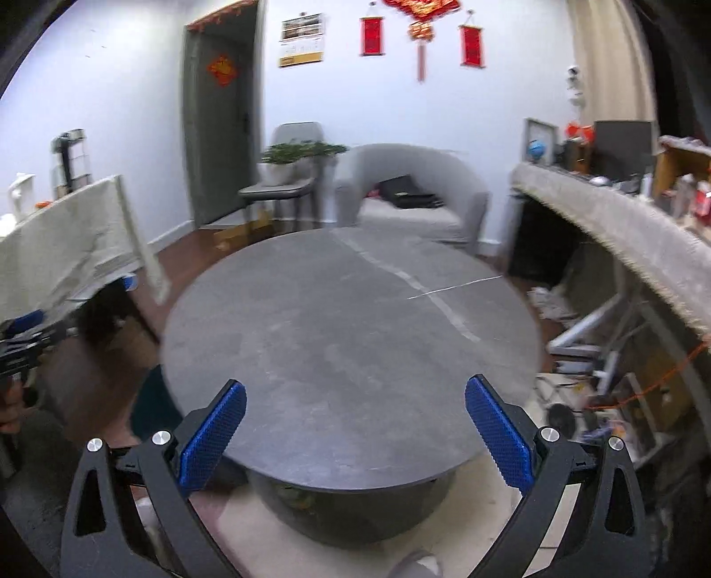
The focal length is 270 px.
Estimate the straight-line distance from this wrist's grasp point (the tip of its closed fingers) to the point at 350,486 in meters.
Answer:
0.089

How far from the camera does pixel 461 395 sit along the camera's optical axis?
0.213 meters

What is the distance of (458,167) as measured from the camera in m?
1.225

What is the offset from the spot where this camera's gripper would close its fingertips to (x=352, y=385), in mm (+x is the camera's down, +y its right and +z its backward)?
(36, -4, -96)

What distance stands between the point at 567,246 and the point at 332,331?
1657mm

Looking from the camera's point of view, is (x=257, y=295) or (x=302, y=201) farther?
(x=302, y=201)

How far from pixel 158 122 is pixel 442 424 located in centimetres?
256.5

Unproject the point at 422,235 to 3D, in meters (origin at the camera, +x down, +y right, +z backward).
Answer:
(-0.286, 0.301, -1.168)

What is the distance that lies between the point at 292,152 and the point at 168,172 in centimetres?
132.5

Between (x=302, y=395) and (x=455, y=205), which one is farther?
(x=455, y=205)

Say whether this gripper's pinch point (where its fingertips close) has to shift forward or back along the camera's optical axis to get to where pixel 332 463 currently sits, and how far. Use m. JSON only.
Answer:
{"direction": "forward", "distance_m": 0.036}

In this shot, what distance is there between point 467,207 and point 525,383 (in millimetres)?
1051

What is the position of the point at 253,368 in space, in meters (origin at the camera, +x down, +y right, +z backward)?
(0.064, -0.094, -0.237)

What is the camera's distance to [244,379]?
0.225 metres

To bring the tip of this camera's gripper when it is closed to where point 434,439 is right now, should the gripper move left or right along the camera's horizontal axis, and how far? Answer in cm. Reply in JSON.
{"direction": "right", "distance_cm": 5.8}

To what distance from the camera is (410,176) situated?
146.8 cm

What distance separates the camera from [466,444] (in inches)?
6.80

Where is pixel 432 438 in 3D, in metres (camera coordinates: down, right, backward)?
(0.103, 0.058, -0.180)

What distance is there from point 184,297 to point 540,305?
1.522 meters

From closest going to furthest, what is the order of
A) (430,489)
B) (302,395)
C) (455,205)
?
(302,395)
(430,489)
(455,205)

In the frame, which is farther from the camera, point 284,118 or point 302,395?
point 284,118

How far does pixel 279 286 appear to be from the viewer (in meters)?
0.357

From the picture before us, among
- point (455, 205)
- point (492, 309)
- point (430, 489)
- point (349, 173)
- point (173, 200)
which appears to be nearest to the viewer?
point (492, 309)

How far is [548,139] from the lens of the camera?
46.03 inches

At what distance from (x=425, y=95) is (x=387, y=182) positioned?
648mm

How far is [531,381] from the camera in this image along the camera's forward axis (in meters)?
0.217

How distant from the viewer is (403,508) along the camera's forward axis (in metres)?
0.410
